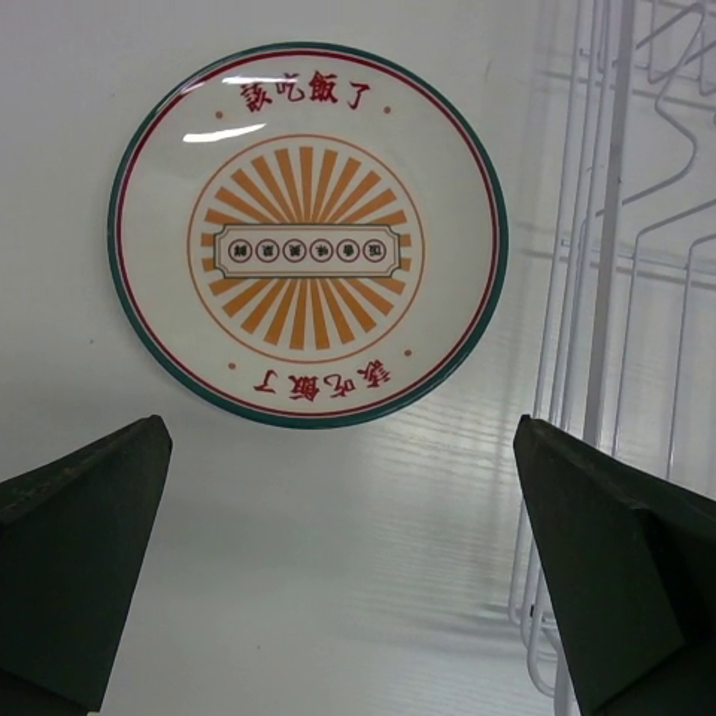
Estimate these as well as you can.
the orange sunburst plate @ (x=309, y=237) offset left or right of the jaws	2.1cm to the left.
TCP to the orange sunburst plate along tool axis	16.5cm.
